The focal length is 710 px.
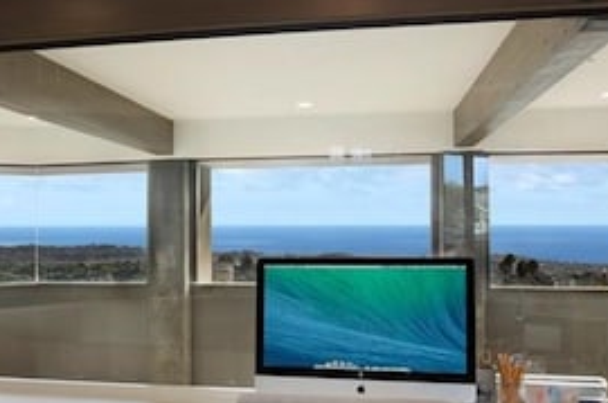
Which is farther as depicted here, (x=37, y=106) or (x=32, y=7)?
(x=37, y=106)

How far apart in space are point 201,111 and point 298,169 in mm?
766

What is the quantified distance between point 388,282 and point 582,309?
4.17ft

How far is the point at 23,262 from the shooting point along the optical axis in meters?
3.94

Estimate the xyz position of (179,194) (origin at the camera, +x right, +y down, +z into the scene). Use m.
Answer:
(-0.86, -0.04, 4.79)

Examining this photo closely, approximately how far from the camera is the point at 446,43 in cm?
329

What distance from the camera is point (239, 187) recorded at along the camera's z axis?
195 inches

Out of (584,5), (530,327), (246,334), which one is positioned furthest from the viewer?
(246,334)

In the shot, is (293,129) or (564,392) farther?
(293,129)

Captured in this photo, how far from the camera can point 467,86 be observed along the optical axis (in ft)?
13.2

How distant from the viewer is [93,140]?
4.09m

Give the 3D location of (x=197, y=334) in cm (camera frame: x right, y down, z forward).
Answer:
(-72, 89, 465)

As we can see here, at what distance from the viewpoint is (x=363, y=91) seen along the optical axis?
13.6 ft

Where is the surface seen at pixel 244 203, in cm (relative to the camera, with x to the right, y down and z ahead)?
(-43, 2, 494)

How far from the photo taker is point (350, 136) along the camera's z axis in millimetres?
4687

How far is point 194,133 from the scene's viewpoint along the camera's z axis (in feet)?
16.2

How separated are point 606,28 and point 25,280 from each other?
311 centimetres

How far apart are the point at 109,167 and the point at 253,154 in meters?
1.08

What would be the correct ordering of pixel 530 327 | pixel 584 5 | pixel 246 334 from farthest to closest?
pixel 246 334 > pixel 530 327 > pixel 584 5

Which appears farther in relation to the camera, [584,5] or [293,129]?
[293,129]

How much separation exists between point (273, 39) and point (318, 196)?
80.5 inches

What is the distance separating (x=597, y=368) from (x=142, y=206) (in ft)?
9.19

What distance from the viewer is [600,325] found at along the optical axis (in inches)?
121
